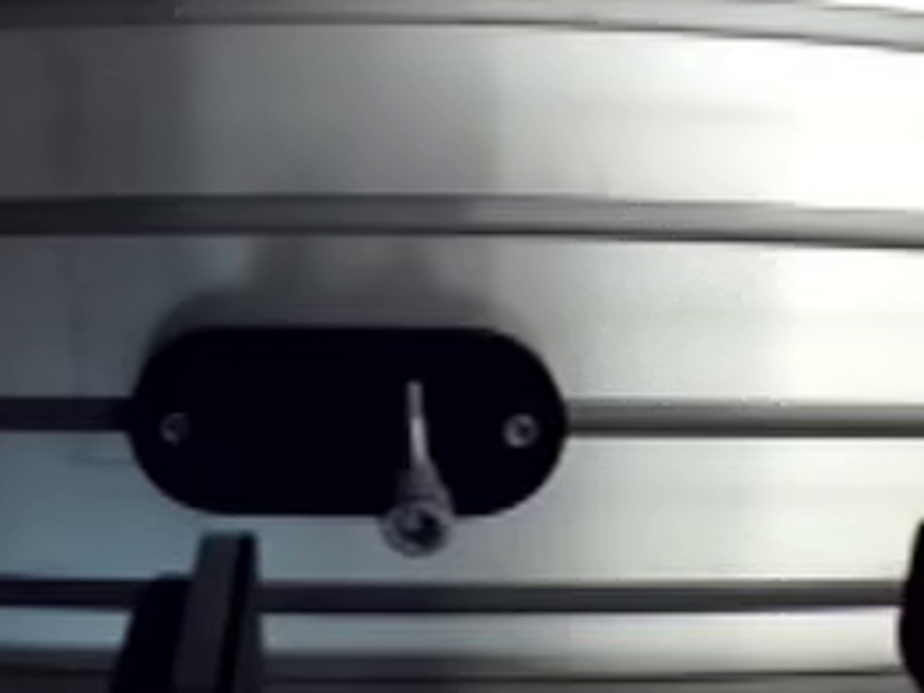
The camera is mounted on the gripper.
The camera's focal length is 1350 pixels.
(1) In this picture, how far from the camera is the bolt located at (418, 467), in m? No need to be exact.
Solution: 0.29m.
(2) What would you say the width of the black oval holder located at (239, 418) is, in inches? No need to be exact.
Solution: 2in.
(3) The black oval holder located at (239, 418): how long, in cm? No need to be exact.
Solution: 11cm.
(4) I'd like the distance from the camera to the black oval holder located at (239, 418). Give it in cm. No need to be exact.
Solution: 32cm.
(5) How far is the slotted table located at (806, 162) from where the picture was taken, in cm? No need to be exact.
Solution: 31cm.
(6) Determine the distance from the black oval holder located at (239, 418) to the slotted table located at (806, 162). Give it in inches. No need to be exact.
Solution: 6in.
